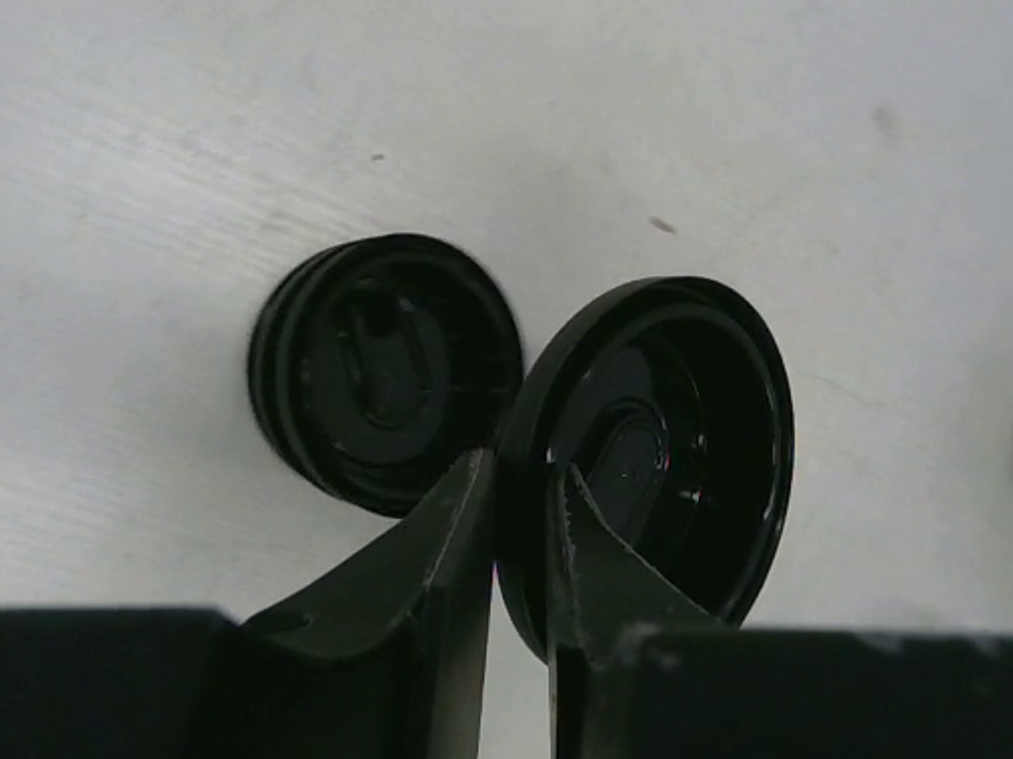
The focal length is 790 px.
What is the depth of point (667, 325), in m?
0.171
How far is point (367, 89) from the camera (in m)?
0.287
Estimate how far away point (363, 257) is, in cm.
23.8
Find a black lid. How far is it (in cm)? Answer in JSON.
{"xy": [383, 357], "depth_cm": 26.0}
